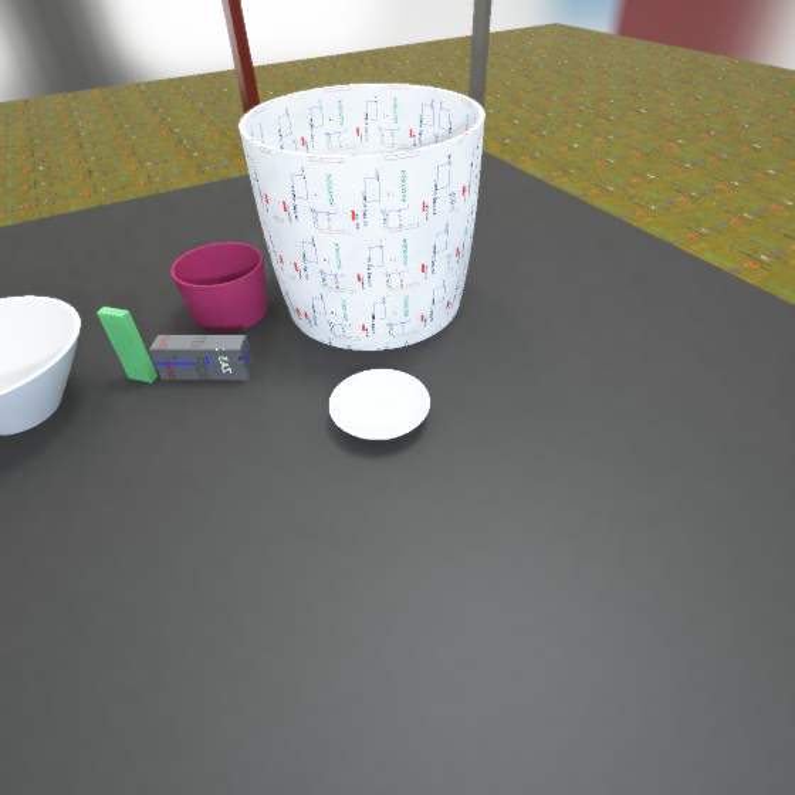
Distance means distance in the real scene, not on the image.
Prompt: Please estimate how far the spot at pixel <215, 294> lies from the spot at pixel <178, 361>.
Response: Around 3.0 inches

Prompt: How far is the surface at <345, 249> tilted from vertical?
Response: Around 2°

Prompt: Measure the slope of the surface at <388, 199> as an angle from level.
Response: Around 89°

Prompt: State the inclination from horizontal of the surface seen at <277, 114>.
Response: Around 90°

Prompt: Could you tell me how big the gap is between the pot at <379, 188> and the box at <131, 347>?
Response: Around 5.1 inches

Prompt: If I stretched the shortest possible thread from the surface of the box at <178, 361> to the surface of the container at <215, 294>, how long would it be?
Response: Around 1.9 inches

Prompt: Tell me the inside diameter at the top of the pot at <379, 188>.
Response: Around 7.8 inches

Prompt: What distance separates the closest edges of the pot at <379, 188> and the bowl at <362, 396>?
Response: Around 1.8 inches

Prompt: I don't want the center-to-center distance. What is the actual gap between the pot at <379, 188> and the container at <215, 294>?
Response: Around 0.4 inches

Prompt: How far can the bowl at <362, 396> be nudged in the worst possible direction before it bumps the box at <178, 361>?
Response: Around 3.5 inches

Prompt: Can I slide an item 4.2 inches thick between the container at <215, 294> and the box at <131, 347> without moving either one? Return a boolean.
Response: False

